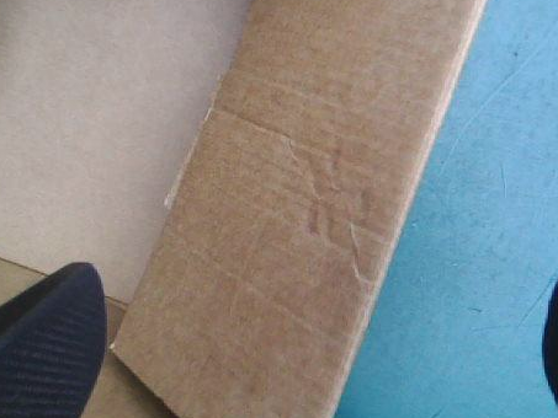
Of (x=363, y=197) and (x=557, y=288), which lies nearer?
(x=557, y=288)

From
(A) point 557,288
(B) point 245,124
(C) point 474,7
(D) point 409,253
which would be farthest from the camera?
(D) point 409,253

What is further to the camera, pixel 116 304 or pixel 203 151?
pixel 116 304

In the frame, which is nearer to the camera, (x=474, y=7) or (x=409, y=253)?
(x=474, y=7)

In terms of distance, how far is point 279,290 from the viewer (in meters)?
0.180

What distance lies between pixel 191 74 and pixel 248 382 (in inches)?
6.00

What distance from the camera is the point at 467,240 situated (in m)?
0.280

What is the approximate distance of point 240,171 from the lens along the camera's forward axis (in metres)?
0.197

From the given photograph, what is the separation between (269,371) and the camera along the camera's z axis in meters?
0.177

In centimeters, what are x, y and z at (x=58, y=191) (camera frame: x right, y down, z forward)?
(-10.1, -0.9, 29.0)

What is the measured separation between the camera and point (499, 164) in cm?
27.4

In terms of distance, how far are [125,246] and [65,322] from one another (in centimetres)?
18.4

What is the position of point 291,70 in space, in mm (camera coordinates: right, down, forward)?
(4, -45, 193)

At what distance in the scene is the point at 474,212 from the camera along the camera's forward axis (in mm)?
278

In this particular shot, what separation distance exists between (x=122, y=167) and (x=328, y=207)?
14.2cm

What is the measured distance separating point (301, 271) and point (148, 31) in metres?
0.157

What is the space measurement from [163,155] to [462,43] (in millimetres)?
163

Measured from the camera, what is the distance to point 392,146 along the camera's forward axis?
6.56 inches

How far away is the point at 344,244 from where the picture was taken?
0.559 feet

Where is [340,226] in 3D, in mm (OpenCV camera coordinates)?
(17, 5, 172)

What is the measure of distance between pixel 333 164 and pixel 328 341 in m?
0.049

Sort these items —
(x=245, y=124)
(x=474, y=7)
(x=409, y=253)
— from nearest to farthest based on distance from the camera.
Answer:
(x=474, y=7) < (x=245, y=124) < (x=409, y=253)

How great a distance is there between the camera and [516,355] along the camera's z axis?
0.284m
